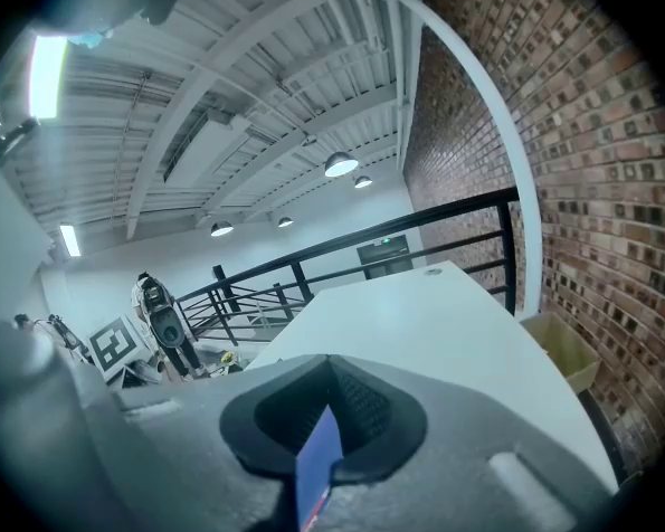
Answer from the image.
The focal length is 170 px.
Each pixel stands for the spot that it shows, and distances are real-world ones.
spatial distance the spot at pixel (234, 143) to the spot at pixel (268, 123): 0.6 meters.
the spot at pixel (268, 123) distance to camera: 2.1 meters.
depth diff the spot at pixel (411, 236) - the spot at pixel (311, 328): 5.5 meters.
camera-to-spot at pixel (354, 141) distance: 3.6 meters.
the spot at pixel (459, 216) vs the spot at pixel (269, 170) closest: The spot at pixel (459, 216).
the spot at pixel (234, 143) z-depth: 2.0 meters.
